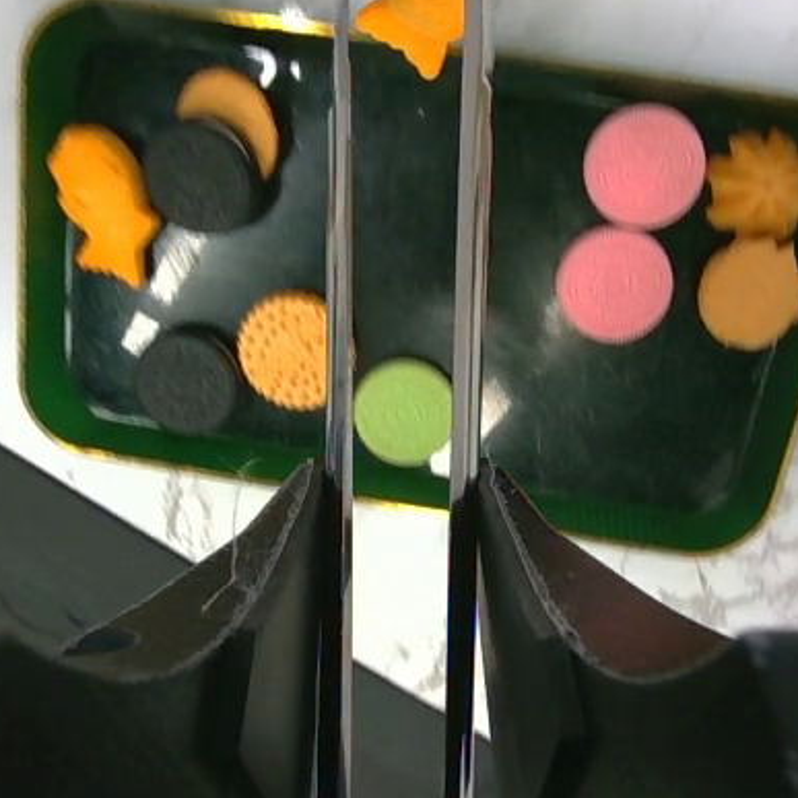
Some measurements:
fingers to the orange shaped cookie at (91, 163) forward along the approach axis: 18 centimetres
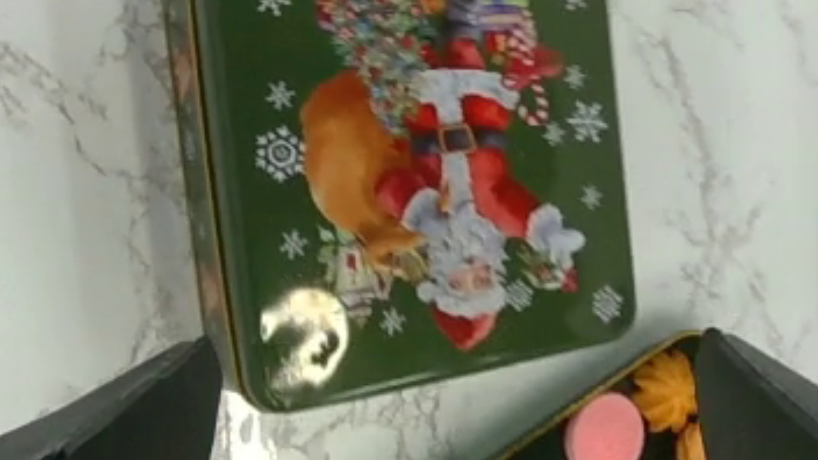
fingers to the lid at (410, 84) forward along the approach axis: 17 centimetres
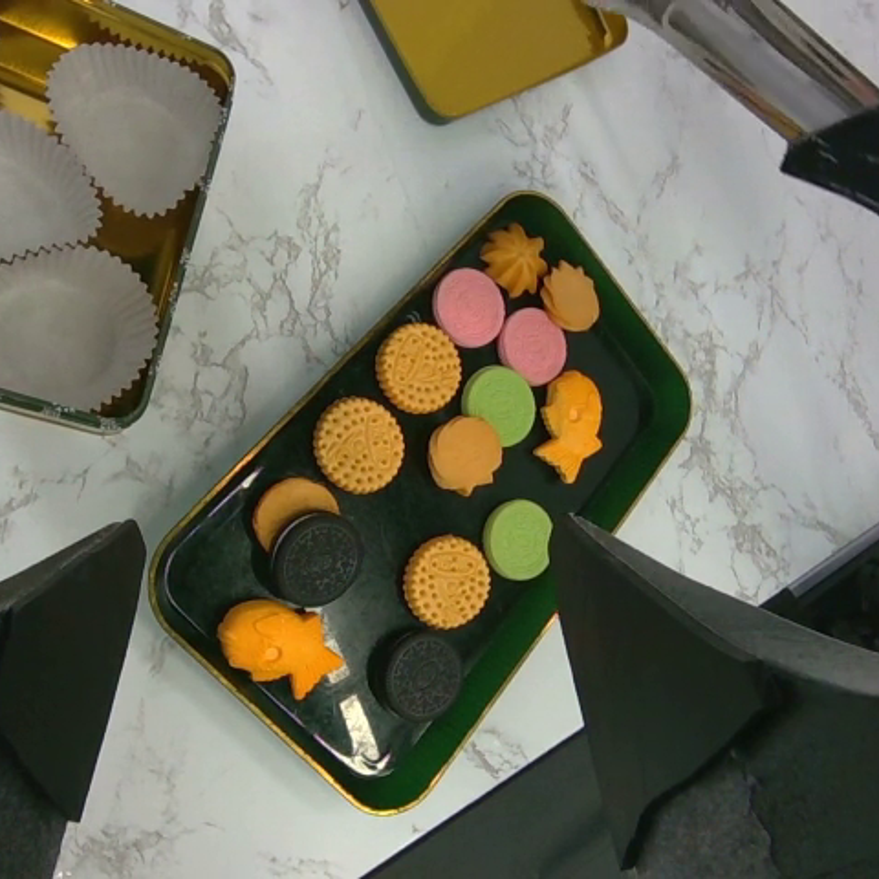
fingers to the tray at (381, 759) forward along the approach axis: 3 centimetres
